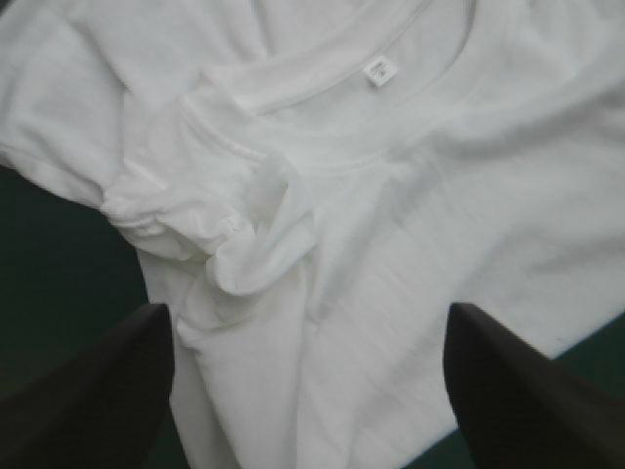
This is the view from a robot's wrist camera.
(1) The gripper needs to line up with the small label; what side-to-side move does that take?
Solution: right: 4.1 centimetres
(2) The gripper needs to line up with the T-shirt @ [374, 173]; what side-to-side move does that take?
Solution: right: 3.7 centimetres
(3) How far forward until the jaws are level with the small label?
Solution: 17.8 centimetres
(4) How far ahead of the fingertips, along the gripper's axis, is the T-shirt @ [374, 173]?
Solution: 15.7 centimetres
